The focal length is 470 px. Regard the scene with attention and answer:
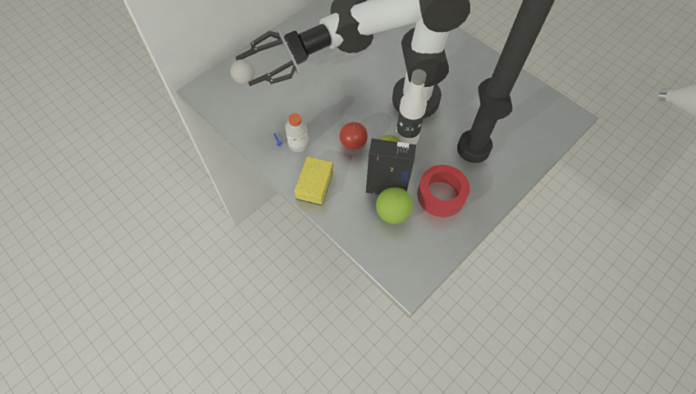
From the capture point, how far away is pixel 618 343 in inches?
72.17

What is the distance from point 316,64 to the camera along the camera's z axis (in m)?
1.334

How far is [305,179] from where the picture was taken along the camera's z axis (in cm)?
111.0

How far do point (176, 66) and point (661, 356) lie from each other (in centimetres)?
198.5

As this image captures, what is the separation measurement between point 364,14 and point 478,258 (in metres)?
1.240

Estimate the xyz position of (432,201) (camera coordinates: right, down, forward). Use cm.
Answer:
(19.3, 1.0, 107.6)

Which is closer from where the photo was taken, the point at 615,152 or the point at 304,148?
the point at 304,148

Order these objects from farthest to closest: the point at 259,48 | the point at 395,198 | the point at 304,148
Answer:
the point at 304,148
the point at 259,48
the point at 395,198

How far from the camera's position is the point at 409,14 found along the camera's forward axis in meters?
1.014

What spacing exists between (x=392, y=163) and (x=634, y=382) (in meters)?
1.448

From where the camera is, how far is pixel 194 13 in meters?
1.183

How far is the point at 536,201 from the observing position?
6.972 feet

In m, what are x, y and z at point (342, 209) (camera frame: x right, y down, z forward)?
(-0.013, 0.030, 1.118)

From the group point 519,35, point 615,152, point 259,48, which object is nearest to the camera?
point 519,35

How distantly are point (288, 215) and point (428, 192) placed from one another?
109.6 centimetres

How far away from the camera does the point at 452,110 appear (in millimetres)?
1260

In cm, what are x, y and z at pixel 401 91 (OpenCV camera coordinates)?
(14.1, -27.7, 124.4)

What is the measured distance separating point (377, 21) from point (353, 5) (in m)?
0.101

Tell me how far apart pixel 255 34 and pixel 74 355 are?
1388 millimetres

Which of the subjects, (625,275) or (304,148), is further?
(625,275)

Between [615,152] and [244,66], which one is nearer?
[244,66]

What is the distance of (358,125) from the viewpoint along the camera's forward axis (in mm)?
1157

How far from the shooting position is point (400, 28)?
1403 mm
